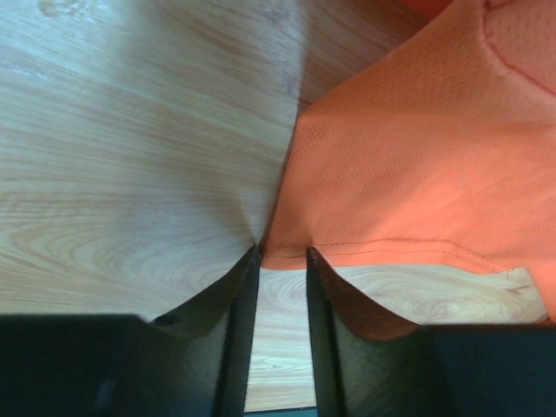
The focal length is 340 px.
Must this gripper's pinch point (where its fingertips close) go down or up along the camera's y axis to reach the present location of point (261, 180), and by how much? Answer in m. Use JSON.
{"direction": "up", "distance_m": 0.032}

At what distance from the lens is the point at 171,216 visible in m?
0.12

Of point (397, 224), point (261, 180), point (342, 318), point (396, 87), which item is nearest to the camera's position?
point (342, 318)

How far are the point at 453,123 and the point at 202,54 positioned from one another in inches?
3.31

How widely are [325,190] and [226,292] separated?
57 millimetres

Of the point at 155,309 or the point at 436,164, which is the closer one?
the point at 436,164

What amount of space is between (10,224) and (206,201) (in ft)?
0.21

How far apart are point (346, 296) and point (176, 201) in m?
0.07

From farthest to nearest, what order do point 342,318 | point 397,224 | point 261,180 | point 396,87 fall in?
1. point 397,224
2. point 261,180
3. point 396,87
4. point 342,318

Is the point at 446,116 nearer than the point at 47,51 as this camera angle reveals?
No

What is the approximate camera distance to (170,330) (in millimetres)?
64

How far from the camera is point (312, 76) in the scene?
10.3 centimetres

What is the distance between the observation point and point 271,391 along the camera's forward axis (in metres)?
0.27

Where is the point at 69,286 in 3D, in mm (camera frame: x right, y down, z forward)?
(-87, 30, 135)

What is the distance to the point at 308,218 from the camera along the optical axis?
0.14 metres

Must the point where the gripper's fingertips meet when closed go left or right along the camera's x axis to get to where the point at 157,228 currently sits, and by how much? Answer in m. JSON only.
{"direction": "left", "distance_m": 0.046}

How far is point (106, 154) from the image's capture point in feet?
0.34

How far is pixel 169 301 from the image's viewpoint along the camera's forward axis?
0.519 ft

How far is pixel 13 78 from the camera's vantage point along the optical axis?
8.3 cm

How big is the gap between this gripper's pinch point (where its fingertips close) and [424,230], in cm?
7.4

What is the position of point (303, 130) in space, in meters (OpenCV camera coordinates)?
(0.007, -0.027, 0.113)

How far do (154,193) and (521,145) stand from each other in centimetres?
13.8

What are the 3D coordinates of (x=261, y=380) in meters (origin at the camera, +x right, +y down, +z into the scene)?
(-0.016, 0.125, 0.248)

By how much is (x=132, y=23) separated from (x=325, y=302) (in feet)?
0.28

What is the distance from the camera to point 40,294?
0.13 meters

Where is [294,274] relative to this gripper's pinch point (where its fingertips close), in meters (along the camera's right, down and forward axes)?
(0.006, 0.011, 0.021)

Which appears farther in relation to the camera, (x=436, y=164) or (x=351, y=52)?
(x=436, y=164)
